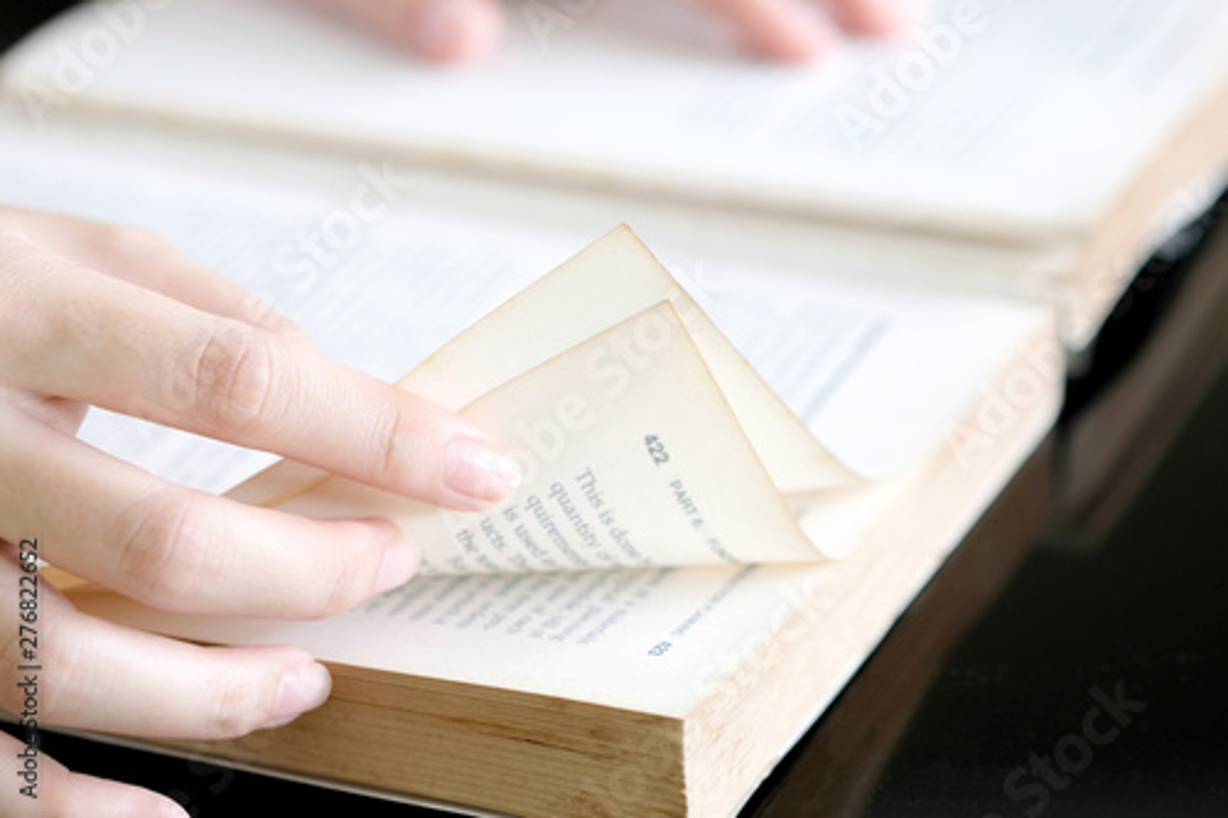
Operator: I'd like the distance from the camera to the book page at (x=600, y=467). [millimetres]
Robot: ~362 millimetres
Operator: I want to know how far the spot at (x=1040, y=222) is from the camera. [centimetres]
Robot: ~45.9 centimetres
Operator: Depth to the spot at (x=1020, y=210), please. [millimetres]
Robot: ~463 millimetres
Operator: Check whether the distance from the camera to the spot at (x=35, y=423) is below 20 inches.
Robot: yes
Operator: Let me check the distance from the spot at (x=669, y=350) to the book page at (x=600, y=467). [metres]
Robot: ~0.021 metres
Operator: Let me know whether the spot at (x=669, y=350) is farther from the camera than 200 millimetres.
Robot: yes
